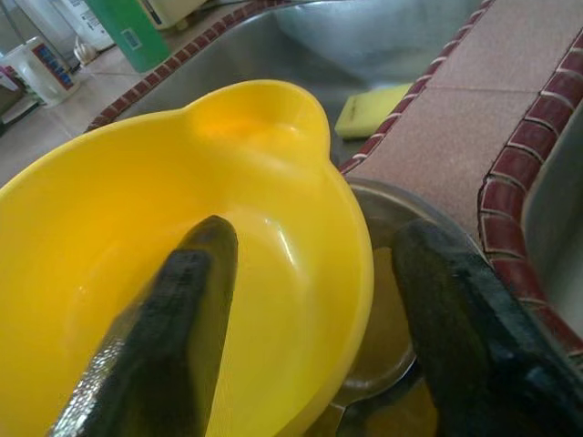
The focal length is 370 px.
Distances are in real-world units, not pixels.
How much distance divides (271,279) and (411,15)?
37.0 cm

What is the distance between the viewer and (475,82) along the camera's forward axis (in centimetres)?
21.1

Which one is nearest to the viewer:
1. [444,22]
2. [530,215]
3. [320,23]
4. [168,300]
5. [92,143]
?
[168,300]

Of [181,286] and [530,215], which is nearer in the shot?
[181,286]

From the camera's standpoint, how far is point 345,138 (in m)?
0.49

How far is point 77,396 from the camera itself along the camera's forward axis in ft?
0.18

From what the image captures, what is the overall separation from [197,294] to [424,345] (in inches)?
1.95

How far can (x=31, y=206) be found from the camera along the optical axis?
12.2cm

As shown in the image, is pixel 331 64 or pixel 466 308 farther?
pixel 331 64

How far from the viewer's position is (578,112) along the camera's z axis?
18.0 cm

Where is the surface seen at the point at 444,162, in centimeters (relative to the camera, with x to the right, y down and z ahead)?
(7.4, -2.4, 17.7)

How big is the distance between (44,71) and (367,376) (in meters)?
0.70

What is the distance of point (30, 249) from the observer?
12.3 cm

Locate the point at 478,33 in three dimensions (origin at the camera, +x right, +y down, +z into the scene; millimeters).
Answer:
(127, -121, 246)

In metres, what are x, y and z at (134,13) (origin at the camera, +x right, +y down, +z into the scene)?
(-0.211, -0.271, 0.498)

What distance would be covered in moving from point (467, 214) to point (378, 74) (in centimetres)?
38.1

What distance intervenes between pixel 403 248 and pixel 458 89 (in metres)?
0.16

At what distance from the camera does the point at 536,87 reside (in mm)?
187

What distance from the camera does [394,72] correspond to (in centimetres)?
46.1

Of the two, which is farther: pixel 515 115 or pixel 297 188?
pixel 515 115

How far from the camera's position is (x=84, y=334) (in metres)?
0.13

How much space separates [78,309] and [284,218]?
0.08 m

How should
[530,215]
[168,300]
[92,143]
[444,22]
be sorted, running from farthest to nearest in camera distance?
1. [444,22]
2. [530,215]
3. [92,143]
4. [168,300]
